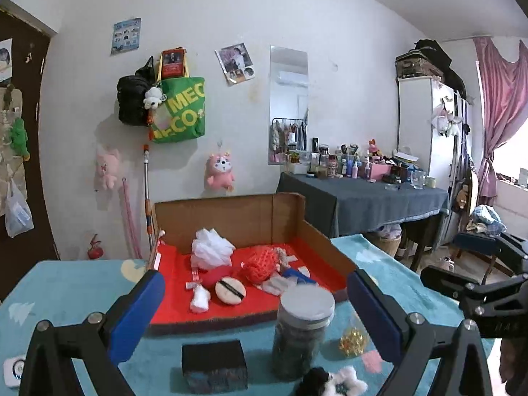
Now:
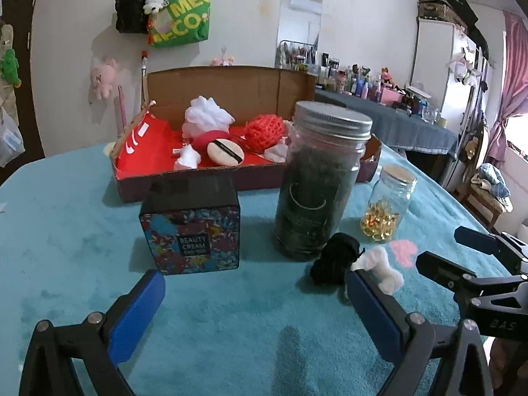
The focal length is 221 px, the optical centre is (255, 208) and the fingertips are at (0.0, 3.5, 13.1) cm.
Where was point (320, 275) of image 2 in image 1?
[302, 393]
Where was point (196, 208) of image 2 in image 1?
[220, 367]
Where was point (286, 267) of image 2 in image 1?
[280, 386]
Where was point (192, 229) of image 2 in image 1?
[217, 376]
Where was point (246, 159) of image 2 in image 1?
[247, 295]
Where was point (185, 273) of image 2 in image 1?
[211, 394]
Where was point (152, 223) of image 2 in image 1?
[191, 375]
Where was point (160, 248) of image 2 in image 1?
[195, 384]
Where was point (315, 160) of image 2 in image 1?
[294, 332]
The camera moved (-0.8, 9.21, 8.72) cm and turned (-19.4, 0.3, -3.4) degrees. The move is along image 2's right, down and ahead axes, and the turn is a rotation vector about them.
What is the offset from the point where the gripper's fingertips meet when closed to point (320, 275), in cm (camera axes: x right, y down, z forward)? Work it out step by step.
Match in image 1: (302, 393)
Lens distortion: too large to triangulate
Depth ~ 16.2 cm
Right of the camera ~ 5.1 cm
Down from the camera ~ 5.3 cm
From the fingertips = (right, down, depth) - fingertips = (5.1, 5.3, 16.2) - (0.0, 3.5, 13.1) = (5.1, 1.8, 3.1) cm
If I closed now, would that point be between the fingertips? no
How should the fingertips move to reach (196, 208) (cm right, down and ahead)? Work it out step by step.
Match in image 1: (220, 367)
Lens distortion: too large to triangulate
Depth ~ 13.7 cm
Right of the camera = (x - centre x) * depth / focal length = (196 - 255) * 13.7 / 221 = -3.7 cm
Down from the camera = (y - centre y) * depth / focal length = (208 - 208) * 13.7 / 221 = 0.0 cm
From the fingertips = (right, down, depth) - fingertips = (-3.7, 0.0, 13.7) - (0.0, 3.5, 13.1) = (-3.7, -3.5, 0.6) cm
If I closed now, would that point be between the fingertips? no
